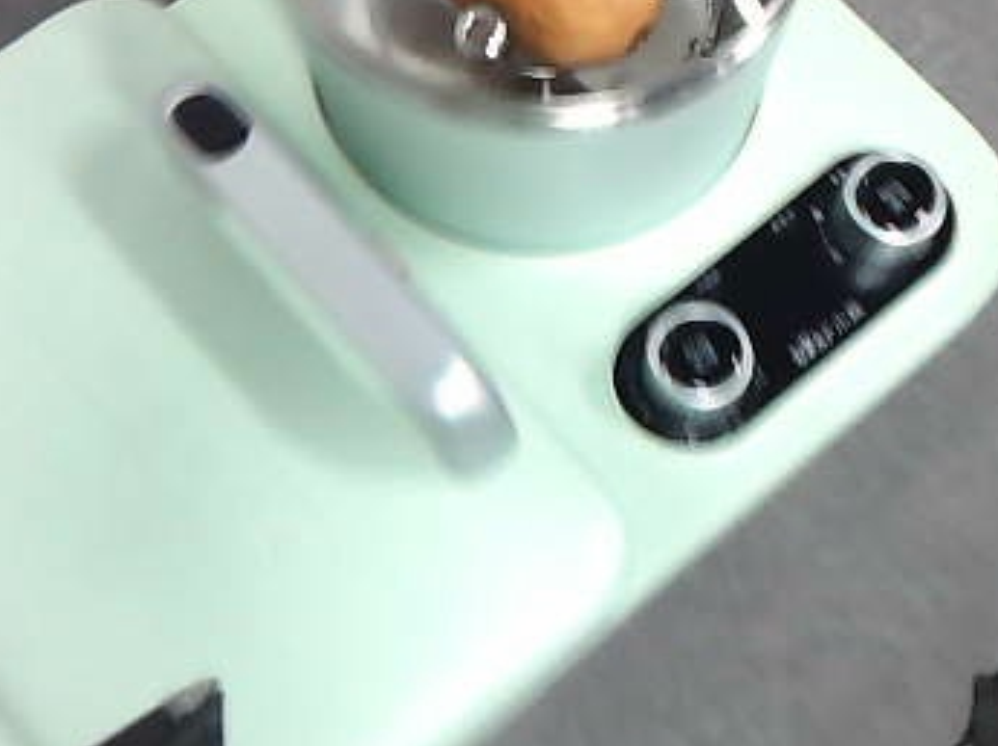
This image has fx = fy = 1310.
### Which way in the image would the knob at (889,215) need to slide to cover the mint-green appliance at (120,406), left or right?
Left.

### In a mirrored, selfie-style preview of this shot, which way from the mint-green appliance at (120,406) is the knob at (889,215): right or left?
Left.

